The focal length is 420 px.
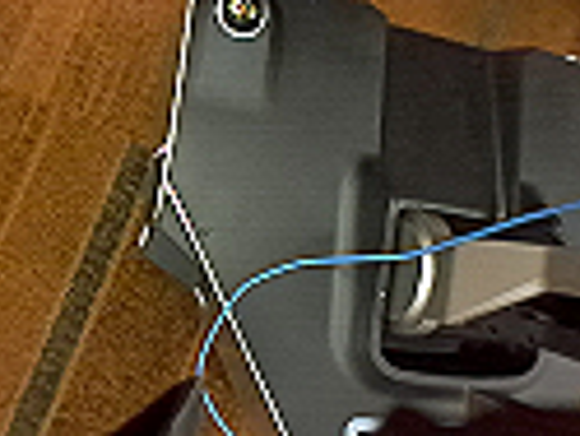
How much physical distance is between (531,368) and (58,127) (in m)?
0.726

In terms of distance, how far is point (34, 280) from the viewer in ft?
2.135

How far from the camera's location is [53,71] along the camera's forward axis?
2.137 feet

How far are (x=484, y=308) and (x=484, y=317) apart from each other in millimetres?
11

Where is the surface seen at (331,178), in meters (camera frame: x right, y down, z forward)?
(0.043, -0.041, 0.446)

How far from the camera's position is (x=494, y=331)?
0.339 meters

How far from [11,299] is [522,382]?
2.337 feet

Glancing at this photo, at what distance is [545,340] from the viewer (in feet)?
0.987

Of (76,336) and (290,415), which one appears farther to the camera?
(76,336)

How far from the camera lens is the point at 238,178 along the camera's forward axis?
42.1 cm

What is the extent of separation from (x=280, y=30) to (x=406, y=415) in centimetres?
41.3

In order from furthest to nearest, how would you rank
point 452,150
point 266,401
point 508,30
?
point 508,30 → point 452,150 → point 266,401

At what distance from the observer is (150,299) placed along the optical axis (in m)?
0.694

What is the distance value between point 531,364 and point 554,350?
0.206 metres

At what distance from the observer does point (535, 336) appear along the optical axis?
0.308 metres

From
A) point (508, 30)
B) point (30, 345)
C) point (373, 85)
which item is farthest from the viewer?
point (508, 30)

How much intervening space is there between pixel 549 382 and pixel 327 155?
37.3 centimetres

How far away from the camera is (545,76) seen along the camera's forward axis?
1.815ft

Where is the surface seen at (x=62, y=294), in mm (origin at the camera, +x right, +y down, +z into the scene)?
(-369, 124, 661)

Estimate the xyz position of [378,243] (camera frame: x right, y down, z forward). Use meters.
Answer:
(0.085, 0.025, 0.415)

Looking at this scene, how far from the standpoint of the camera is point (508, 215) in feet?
1.722

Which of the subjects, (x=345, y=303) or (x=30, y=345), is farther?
(x=30, y=345)

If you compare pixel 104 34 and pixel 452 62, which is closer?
pixel 452 62
